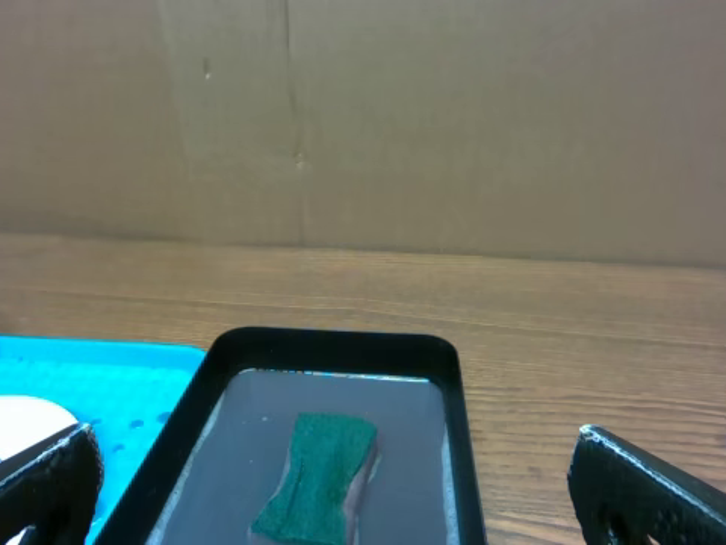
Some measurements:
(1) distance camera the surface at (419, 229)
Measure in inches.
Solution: 24.4 in
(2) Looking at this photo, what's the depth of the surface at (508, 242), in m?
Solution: 0.613 m
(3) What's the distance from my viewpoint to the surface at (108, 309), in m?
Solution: 0.505 m
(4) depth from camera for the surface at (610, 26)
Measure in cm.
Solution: 48.7 cm
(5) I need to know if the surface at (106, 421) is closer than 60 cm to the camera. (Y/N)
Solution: Y
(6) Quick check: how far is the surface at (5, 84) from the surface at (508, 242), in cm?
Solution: 67.8 cm
